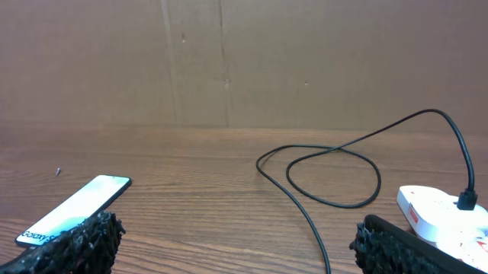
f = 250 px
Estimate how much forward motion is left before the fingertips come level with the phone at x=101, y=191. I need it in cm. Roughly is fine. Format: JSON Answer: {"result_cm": 27}
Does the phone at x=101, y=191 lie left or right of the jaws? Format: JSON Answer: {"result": "left"}
